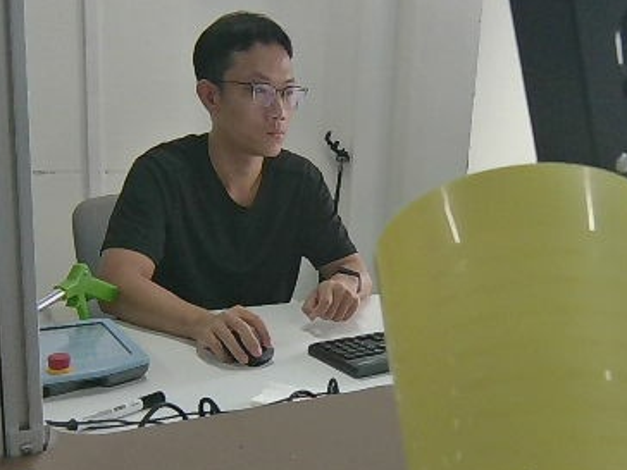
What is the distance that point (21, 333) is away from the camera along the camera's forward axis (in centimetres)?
68.0

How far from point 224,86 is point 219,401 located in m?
0.66

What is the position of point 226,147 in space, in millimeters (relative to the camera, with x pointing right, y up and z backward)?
(-167, 169, -1609)

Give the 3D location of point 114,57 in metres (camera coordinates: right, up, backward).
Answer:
(-0.631, 0.564, -2.711)

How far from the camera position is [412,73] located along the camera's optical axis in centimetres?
276.7

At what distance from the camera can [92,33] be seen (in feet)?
8.74

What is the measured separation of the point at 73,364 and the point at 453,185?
1071 mm

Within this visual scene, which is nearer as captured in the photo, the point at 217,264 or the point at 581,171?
the point at 581,171

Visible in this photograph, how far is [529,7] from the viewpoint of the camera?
19.7 centimetres

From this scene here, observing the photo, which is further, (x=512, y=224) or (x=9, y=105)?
(x=9, y=105)

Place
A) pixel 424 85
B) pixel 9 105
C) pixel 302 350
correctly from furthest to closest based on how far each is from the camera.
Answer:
1. pixel 424 85
2. pixel 302 350
3. pixel 9 105

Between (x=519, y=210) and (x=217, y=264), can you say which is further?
(x=217, y=264)

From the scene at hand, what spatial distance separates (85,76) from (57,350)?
1.65 m

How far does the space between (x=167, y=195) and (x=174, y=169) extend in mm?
55

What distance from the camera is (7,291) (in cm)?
67.1

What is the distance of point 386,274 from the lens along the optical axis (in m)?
0.17

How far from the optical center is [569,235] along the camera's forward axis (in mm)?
150

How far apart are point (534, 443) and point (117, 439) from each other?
25.82 inches

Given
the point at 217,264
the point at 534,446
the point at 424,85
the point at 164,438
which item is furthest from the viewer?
the point at 424,85

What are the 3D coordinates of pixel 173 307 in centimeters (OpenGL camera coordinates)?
(-23.9, -12.5, -140.4)

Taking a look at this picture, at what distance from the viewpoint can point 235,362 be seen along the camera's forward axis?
1267 mm

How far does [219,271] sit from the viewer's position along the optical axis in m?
1.64

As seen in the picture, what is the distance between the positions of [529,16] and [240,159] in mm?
1439
